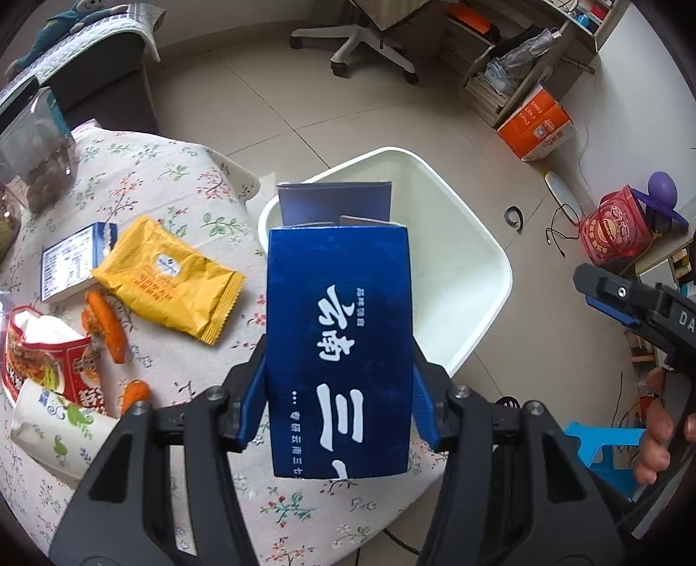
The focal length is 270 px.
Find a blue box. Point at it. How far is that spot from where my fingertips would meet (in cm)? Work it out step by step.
Where the fingertips would meet: at (335, 343), depth ≈ 13.1 cm
Blue box: at (339, 335), depth ≈ 9.4 cm
Ahead = object depth − fingertip depth = 9.4 − 13.1 = -3.7 cm
Right of the fingertips ≈ 0.1 cm
Down from the fingertips ≈ -1.3 cm
Distance = √(ahead² + right² + down²) = √((-3.7)² + 0.1² + (-1.3)²) = 3.9 cm
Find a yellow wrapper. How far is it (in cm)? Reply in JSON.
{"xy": [175, 288], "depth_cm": 18.3}
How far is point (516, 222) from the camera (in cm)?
70.3
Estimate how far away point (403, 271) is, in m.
0.10
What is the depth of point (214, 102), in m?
0.63
